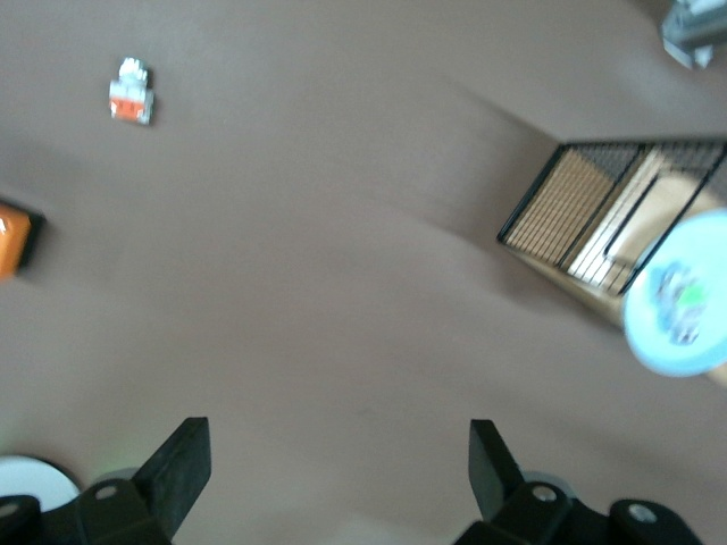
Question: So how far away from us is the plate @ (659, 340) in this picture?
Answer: approx. 50.4 cm

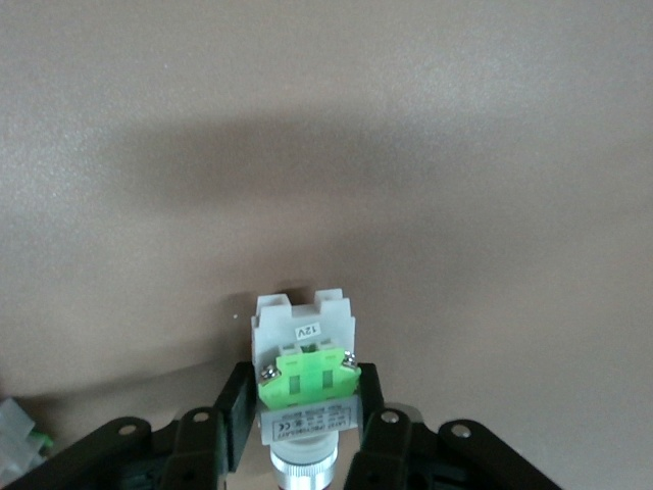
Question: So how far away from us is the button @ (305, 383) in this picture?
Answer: approx. 13.8 cm

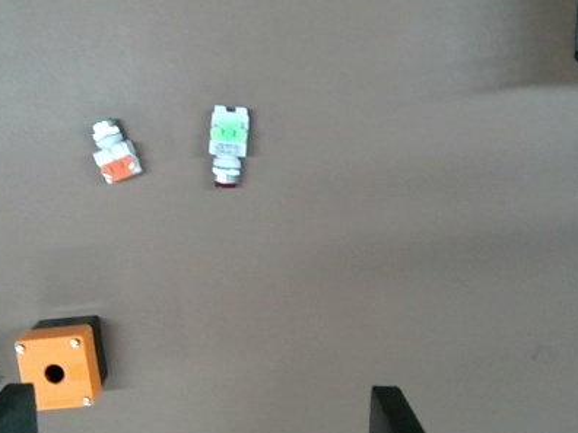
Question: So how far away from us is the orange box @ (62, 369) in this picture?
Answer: approx. 57.4 cm

